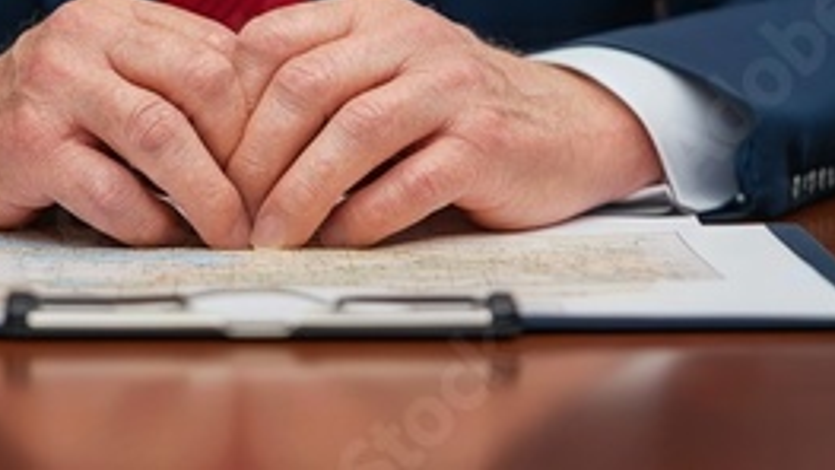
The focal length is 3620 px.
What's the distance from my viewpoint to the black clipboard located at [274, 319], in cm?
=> approximately 89.8 cm
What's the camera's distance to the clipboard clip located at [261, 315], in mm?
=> approximately 901 mm
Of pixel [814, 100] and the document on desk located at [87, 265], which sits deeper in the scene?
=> pixel [814, 100]
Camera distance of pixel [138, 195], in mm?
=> approximately 999 mm
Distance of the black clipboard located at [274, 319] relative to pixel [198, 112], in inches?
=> approximately 5.1 in
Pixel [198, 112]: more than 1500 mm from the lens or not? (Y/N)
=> N
